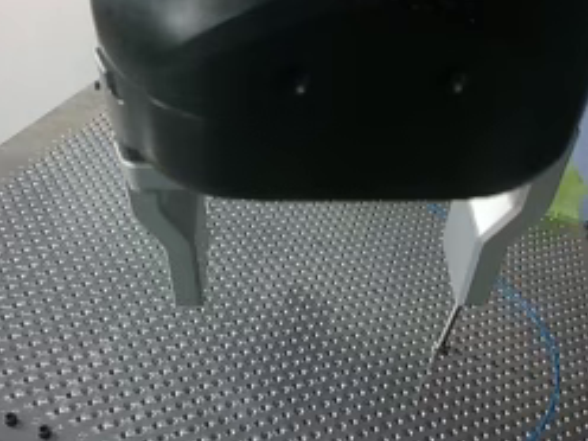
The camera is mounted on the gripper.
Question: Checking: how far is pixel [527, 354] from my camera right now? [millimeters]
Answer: 790 millimeters.

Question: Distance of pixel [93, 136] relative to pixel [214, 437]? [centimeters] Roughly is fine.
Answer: 54 centimeters.

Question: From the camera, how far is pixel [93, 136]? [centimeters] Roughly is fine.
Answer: 100 centimeters.

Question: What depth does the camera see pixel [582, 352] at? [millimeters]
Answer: 813 millimeters.

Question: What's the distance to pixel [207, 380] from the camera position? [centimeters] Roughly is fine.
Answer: 65 centimeters.

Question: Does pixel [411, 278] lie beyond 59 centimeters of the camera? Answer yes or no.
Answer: Yes.

